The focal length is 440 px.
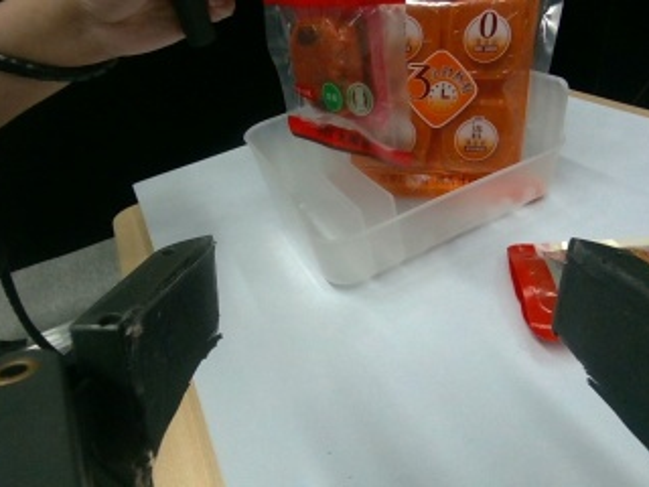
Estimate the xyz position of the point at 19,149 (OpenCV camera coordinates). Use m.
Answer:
(-0.802, -0.249, 1.185)

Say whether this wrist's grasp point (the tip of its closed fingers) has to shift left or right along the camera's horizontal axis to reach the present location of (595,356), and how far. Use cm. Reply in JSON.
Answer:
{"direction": "right", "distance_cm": 3.6}

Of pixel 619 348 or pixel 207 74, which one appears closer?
pixel 619 348

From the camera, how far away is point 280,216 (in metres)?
0.404

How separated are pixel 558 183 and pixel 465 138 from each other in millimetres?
96

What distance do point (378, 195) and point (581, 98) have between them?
0.371 meters

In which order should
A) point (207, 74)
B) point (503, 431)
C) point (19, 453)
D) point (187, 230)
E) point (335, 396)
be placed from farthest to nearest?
point (207, 74), point (187, 230), point (335, 396), point (503, 431), point (19, 453)

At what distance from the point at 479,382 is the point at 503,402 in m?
0.017

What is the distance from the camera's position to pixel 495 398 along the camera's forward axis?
9.38 inches

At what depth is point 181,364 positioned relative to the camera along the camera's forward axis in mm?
79

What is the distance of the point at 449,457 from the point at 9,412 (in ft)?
0.697

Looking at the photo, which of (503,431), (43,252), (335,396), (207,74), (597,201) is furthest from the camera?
(43,252)

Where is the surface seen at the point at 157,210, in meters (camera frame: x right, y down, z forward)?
(-0.180, -0.036, 0.483)

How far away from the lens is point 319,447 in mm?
237

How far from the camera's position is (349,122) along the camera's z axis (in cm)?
28.4

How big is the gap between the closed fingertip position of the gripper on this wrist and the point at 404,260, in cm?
22.8

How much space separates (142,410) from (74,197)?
142.9cm

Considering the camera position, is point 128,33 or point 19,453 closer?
point 19,453

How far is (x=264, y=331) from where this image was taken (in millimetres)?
312

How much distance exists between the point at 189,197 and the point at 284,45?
248 millimetres

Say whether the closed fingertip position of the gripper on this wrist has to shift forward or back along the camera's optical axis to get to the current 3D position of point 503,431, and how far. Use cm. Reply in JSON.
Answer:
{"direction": "forward", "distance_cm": 11.2}

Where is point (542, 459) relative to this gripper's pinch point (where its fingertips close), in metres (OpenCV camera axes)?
(0.093, 0.099, 0.097)

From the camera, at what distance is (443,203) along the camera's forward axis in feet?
1.022

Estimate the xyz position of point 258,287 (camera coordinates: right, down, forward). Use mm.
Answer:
(-51, 34, 351)

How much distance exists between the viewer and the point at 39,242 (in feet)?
4.416

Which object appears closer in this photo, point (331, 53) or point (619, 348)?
point (619, 348)

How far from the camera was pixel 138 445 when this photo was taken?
6.8 cm
